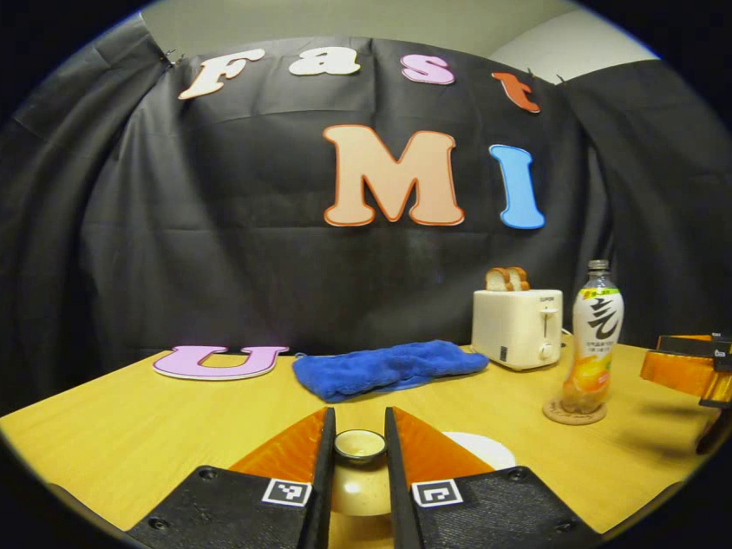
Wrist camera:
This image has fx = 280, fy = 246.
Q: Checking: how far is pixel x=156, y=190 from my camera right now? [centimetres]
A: Around 65.6 cm.
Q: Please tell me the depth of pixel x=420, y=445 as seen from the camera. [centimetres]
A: Around 10.3 cm.
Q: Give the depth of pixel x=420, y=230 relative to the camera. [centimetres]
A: Around 72.2 cm.
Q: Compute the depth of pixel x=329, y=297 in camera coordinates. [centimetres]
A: Around 73.2 cm.
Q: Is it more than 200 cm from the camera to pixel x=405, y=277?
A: Nope.
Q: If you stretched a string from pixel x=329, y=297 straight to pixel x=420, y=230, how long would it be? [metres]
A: Around 0.317 m.
